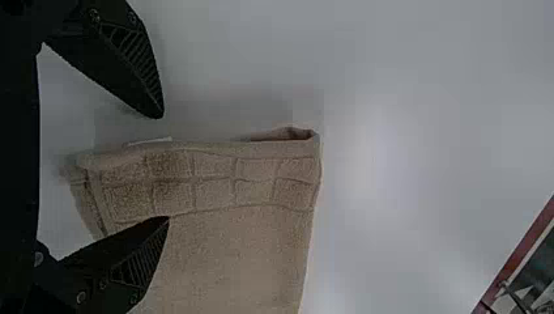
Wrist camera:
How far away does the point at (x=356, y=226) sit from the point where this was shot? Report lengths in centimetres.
29.3
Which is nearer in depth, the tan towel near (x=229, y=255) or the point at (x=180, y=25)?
point at (x=180, y=25)
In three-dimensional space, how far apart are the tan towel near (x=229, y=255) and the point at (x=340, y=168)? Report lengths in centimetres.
12.4
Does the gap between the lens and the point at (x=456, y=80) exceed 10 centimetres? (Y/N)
Y.
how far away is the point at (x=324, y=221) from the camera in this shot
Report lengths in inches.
10.8
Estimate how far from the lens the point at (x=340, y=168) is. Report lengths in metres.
0.245
